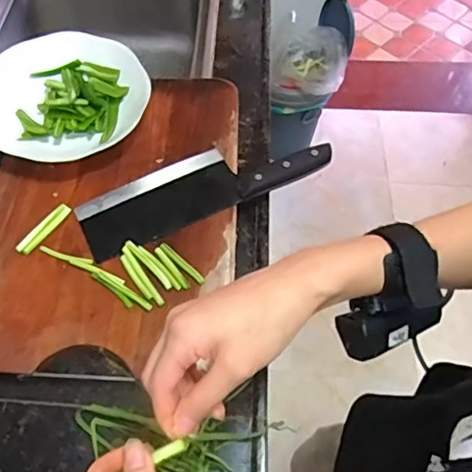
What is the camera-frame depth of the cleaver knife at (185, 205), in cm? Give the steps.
Opposite edges: (89, 248), (329, 144)
Physical size across the line of sight ≈ 29.8 cm
Size in pixels = sqrt((329 - 89)^2 + (248 - 144)^2) = 262 px
Focal length ≈ 540 px
Distance from the camera = focal length * physical size / size in pixels = 540 * 29.8 / 262 = 61.4 cm
